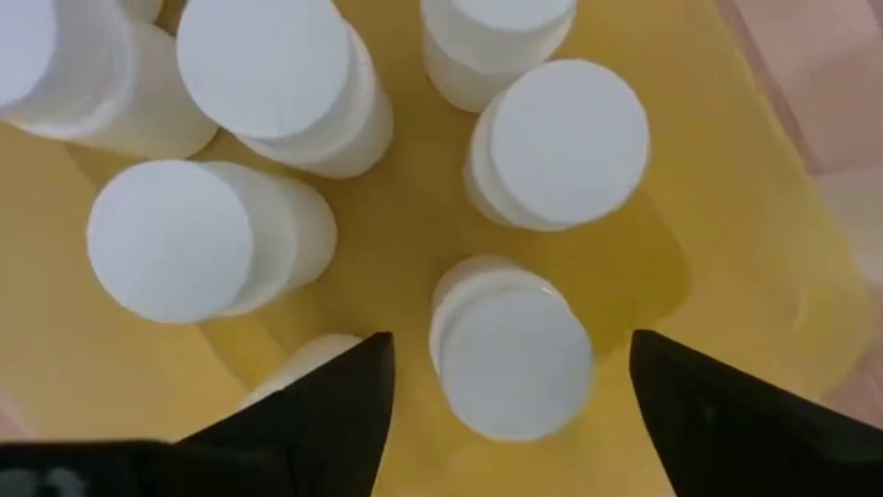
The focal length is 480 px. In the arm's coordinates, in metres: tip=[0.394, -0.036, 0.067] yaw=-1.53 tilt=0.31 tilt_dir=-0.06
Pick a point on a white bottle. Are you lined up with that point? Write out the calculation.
White bottle: at (211, 235)
Going straight down, the gripper lands at: (519, 353)
Offset right in the image: about -0.067 m
Offset up in the image: about 0.028 m
Image right, in the arm's axes = (cos(yaw), sin(yaw)) = (cos(-1.53), sin(-1.53)) = (0.041, -0.999)
Image up, in the arm's axes = (-sin(yaw), cos(yaw)) = (0.999, 0.041)
Move = offset right * image right + offset up * image up = -0.067 * (0.041, -0.999) + 0.028 * (0.999, 0.041) = (0.025, 0.068) m
Goal = tip + move = (0.394, -0.036) + (0.025, 0.068) = (0.419, 0.032) m
Distance to move = sqrt(0.025^2 + 0.068^2) = 0.072 m
Lined up (within 0.02 m)? 0.072 >= 0.02, so no
